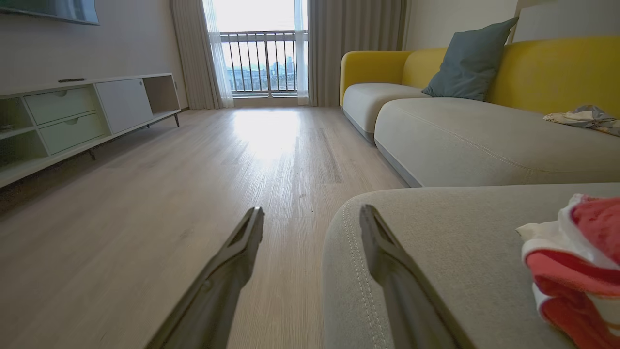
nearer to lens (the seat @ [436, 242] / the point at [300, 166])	seat @ [436, 242]
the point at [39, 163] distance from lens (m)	1.06
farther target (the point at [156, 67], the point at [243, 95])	point at [243, 95]
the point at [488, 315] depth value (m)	0.19
